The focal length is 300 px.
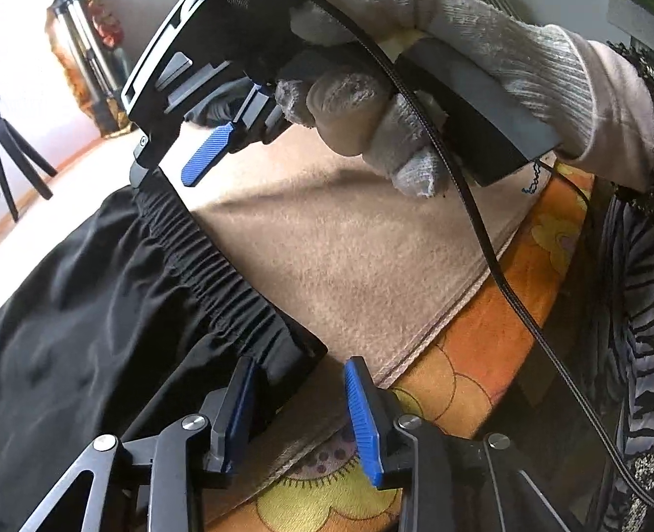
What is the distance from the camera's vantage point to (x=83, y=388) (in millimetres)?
105

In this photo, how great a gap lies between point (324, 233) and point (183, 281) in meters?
0.077

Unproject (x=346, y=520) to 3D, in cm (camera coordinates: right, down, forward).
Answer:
(0.9, 8.8, 7.9)

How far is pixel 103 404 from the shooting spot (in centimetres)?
9.7

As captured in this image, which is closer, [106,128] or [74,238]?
[74,238]

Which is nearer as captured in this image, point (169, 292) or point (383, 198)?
point (169, 292)

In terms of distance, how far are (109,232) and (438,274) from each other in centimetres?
19.7

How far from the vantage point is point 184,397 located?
0.340 ft

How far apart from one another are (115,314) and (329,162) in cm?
16.4

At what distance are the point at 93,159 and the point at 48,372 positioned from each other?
0.339 m

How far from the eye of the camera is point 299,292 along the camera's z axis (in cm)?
14.1

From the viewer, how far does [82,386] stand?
0.345ft

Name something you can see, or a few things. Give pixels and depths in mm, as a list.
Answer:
- floral orange cloth (481, 353): 117 mm
- beige blanket (346, 253): 154 mm

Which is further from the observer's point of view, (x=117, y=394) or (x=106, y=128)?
(x=106, y=128)

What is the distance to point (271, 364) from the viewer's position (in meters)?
0.108

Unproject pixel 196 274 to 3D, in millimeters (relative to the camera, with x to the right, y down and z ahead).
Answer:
(-63, 4, 139)

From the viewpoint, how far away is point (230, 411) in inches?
3.01

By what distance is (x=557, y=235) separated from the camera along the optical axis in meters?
0.151
